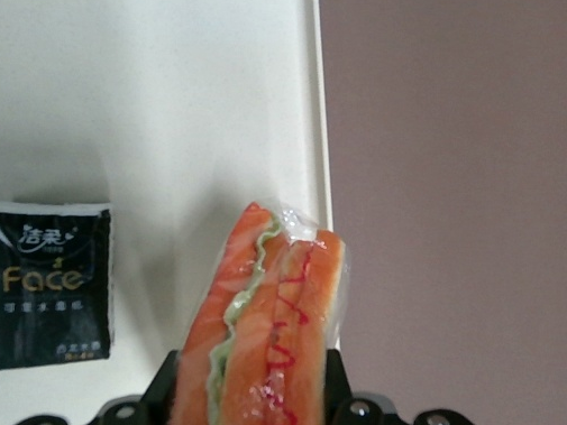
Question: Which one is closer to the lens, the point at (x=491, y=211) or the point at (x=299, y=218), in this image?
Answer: The point at (x=299, y=218).

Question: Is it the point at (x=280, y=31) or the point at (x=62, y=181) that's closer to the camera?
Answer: The point at (x=62, y=181).

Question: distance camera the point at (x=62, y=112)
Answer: Roughly 0.215 meters.

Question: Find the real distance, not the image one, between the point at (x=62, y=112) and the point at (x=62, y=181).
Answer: Roughly 0.034 meters.

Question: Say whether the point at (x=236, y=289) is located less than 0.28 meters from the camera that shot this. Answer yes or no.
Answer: Yes.

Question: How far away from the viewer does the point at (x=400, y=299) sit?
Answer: Roughly 0.284 meters.

